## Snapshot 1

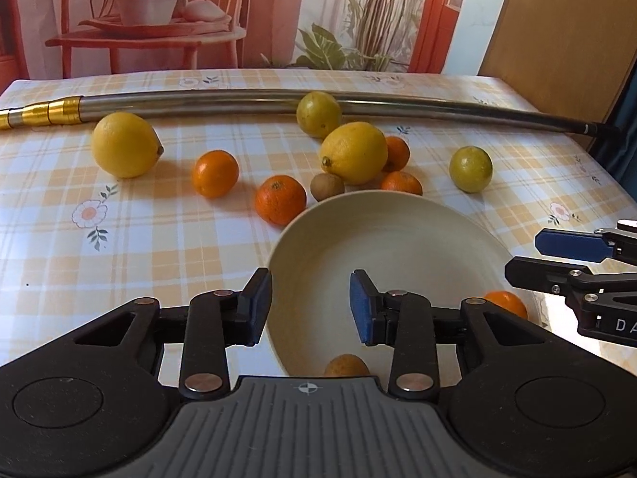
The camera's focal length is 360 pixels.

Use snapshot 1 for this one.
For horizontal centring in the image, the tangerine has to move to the right.
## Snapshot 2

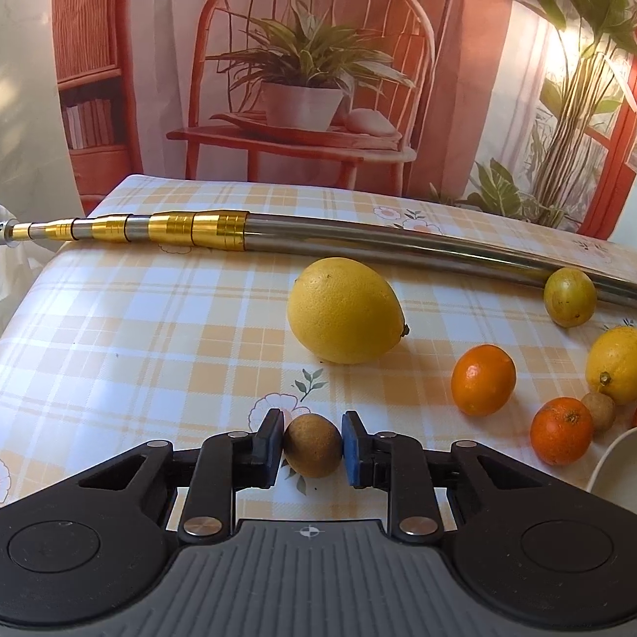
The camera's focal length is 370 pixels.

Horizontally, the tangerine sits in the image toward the right.
